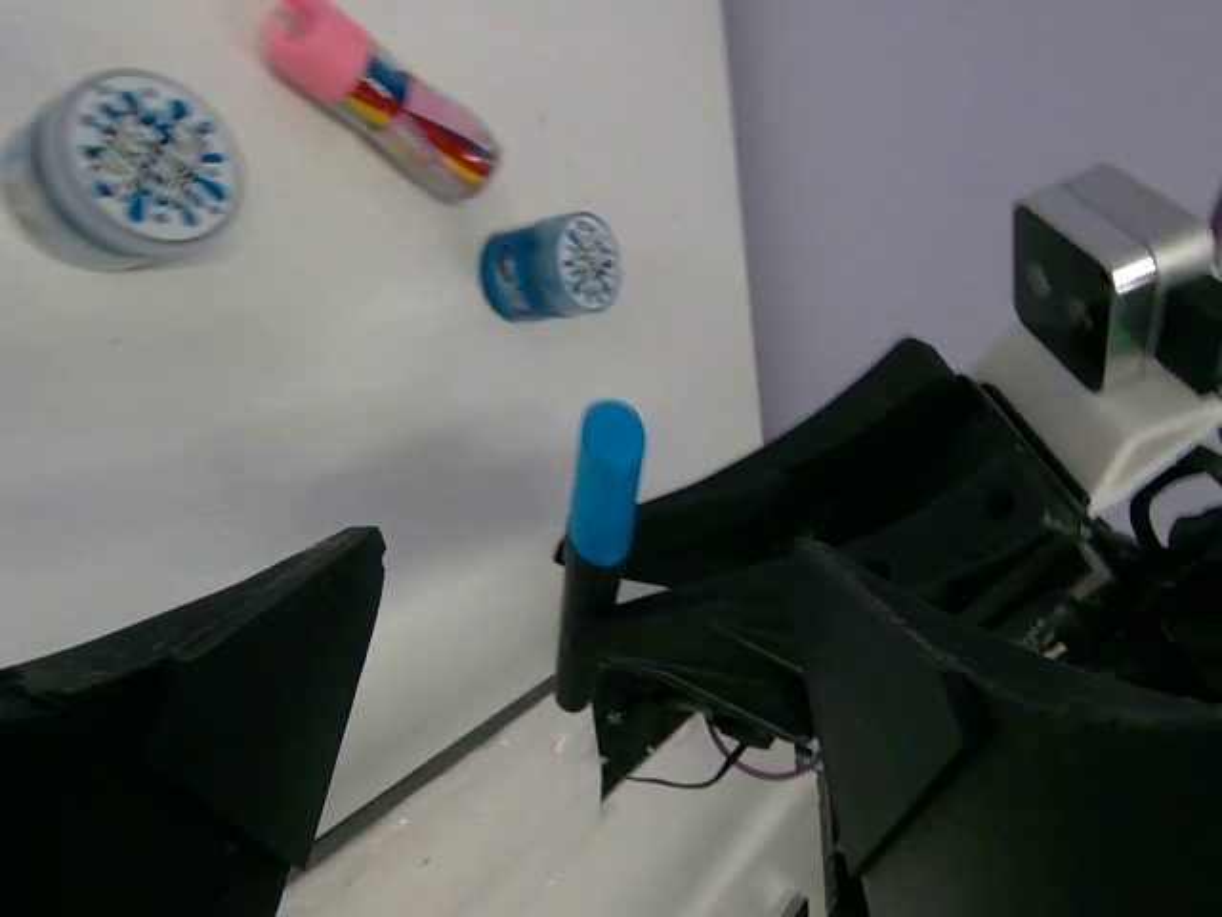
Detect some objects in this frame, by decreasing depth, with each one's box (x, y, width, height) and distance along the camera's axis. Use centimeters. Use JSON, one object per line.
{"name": "small blue jar", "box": [481, 212, 141, 111], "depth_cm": 45.4}
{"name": "pink capped bottle", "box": [263, 0, 239, 203], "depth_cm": 35.9}
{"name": "round white container", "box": [0, 71, 242, 200], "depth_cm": 26.8}

